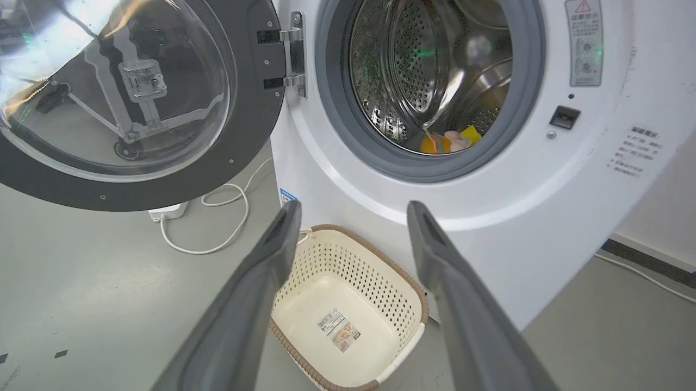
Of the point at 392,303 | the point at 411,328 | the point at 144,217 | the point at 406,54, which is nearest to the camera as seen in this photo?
the point at 411,328

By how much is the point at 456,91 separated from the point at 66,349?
106.0 cm

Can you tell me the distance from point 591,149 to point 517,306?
261 mm

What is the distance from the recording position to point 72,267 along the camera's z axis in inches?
25.86

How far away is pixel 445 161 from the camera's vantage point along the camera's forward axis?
403mm

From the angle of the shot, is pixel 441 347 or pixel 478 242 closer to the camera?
pixel 478 242

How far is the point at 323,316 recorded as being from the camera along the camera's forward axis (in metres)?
0.578

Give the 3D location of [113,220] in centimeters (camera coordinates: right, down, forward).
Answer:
(-71.8, 8.2, 79.7)

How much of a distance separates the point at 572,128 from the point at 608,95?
0.140ft

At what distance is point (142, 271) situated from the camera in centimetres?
66.1

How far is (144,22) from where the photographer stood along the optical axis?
302 millimetres

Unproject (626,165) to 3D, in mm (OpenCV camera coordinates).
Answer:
(274, -28, 246)

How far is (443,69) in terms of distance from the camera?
0.683 meters

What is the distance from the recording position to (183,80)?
35.0cm

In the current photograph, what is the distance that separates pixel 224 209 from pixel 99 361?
18.25 inches

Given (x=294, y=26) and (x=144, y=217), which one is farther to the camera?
(x=144, y=217)

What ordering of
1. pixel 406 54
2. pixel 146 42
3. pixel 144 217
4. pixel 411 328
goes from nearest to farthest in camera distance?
pixel 146 42, pixel 411 328, pixel 406 54, pixel 144 217

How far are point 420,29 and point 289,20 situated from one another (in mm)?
377

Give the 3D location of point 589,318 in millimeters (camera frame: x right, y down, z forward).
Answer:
(571, 294, 594)

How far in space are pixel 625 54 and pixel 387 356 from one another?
0.559 m

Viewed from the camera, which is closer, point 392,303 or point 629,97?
point 629,97

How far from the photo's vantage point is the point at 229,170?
0.507 m

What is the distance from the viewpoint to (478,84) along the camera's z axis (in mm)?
646
